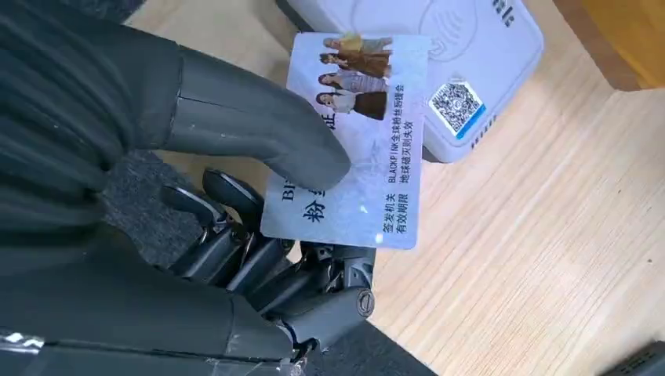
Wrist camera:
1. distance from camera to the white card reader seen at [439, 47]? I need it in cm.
16.0
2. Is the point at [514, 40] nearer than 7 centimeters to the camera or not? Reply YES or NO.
NO
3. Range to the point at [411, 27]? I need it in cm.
15.5
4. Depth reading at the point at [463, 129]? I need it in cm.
17.2
